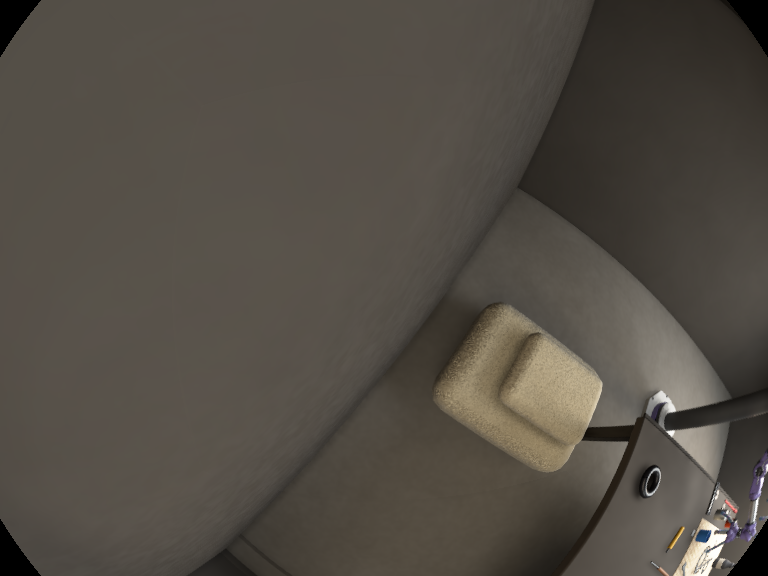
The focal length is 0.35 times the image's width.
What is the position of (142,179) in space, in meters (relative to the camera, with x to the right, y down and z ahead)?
(-0.082, -0.037, 0.061)

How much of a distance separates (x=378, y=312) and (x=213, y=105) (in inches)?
16.04

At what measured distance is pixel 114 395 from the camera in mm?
82

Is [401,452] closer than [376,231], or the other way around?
[376,231]

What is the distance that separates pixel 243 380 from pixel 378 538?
1.526 metres

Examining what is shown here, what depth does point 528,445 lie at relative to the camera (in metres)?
0.999

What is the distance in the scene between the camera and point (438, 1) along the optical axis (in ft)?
0.329

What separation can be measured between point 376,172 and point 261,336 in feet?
0.496

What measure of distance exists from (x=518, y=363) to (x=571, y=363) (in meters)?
0.291

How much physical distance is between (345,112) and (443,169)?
20.8 centimetres

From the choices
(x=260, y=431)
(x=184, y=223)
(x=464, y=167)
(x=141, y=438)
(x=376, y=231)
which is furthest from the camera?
(x=464, y=167)

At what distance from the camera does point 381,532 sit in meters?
1.038

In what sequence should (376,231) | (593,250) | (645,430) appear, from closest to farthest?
(376,231) → (645,430) → (593,250)

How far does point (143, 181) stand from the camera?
0.061m

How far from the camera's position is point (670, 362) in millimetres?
1365

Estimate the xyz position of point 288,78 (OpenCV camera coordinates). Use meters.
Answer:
(-0.040, -0.087, 0.083)

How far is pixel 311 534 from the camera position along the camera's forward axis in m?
1.015

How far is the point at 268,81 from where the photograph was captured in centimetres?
7.8

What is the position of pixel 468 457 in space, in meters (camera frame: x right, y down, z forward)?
(0.463, 0.928, 1.227)

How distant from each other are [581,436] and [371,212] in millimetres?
1373

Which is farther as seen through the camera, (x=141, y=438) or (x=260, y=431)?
(x=260, y=431)

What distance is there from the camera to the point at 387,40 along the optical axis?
10.4 centimetres

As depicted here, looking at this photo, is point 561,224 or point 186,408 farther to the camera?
point 561,224
